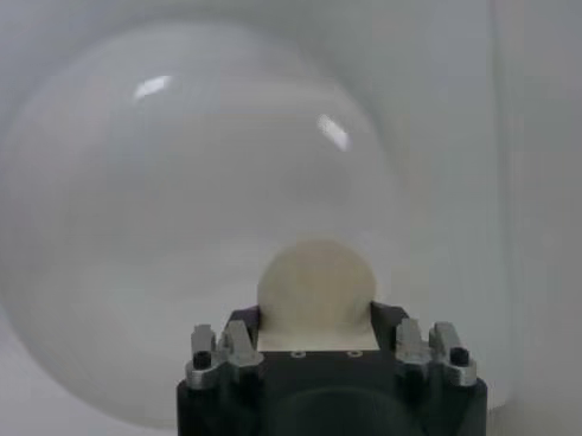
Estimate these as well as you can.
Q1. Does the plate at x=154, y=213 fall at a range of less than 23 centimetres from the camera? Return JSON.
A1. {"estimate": false}

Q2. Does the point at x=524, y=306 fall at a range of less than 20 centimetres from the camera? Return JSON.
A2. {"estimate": false}

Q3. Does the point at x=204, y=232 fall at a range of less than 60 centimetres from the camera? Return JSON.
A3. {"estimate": true}

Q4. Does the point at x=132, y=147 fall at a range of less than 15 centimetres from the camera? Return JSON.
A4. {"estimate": false}

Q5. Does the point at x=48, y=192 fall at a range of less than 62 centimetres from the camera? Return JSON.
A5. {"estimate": true}

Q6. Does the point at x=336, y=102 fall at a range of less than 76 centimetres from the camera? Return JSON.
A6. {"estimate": true}

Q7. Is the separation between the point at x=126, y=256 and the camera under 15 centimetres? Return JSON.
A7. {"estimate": false}

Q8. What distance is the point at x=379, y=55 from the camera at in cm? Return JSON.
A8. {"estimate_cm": 37}

